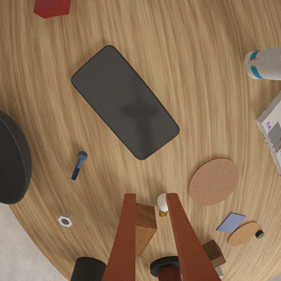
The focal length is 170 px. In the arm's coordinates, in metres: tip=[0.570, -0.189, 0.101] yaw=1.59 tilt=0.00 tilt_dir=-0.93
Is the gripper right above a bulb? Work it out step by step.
Bulb: pixel (162, 205)
Spot straight below the gripper: (143, 137)
Error right in the image ≈ 0.031 m
Error up in the image ≈ -0.102 m
Image right, in the arm's axes = (cos(yaw), sin(yaw)) = (cos(1.59), sin(1.59)) = (-0.019, 1.000)
Image up, in the arm's axes = (-sin(yaw), cos(yaw)) = (-1.000, -0.019)
Move = error right × image right + error up × image up = 0.031 × (-0.019, 1.000) + (-0.102) × (-1.000, -0.019) = (0.101, 0.033) m
New position = tip + move = (0.570, -0.189) + (0.101, 0.033) = (0.671, -0.156) m
Distance to move = √(0.101² + 0.033²) = 0.106 m
Lined up (within 0.02 m)? 0.106 ≥ 0.02, so no
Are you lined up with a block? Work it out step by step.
Block: pixel (144, 226)
Spot straight below the gripper: (143, 137)
Error right in the image ≈ 0.004 m
Error up in the image ≈ -0.119 m
Image right, in the arm's axes = (cos(yaw), sin(yaw)) = (cos(1.59), sin(1.59)) = (-0.019, 1.000)
Image up, in the arm's axes = (-sin(yaw), cos(yaw)) = (-1.000, -0.019)
Move = error right × image right + error up × image up = 0.004 × (-0.019, 1.000) + (-0.119) × (-1.000, -0.019) = (0.119, 0.006) m
New position = tip + move = (0.570, -0.189) + (0.119, 0.006) = (0.689, -0.183) m
Distance to move = √(0.119² + 0.006²) = 0.119 m
Lined up (within 0.02 m)? 0.119 ≥ 0.02, so no
